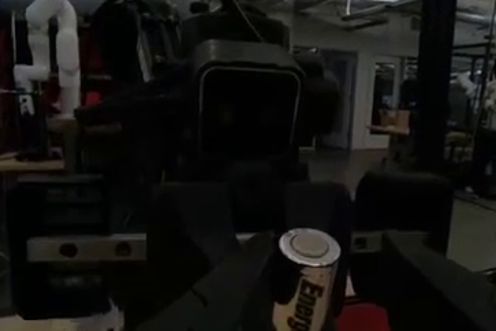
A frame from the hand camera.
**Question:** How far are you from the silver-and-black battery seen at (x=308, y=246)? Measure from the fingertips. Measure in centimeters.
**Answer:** Close to 1.2 cm.

